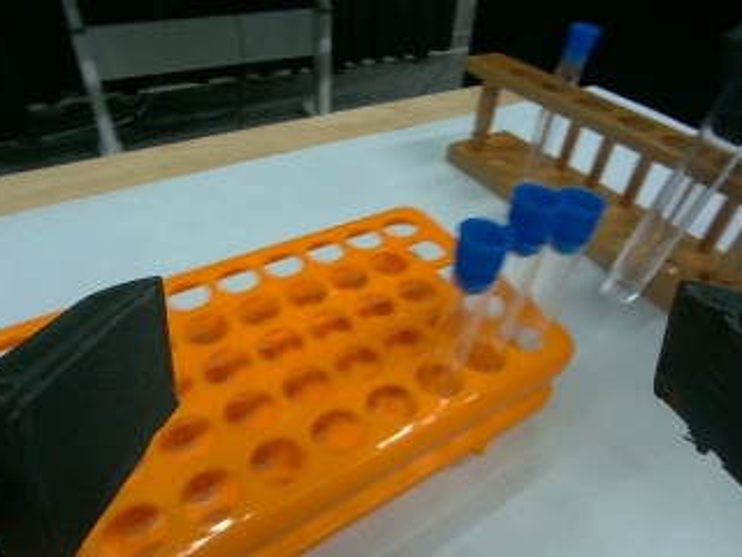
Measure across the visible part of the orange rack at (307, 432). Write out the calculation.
Physical span ≈ 12.5 cm
Edges: (266, 250), (349, 523)
Span in the image = √((349 − 266)² + (523 − 250)²) = 285 px
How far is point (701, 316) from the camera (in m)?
0.078
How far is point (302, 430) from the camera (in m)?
0.171
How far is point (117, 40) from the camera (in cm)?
145.4
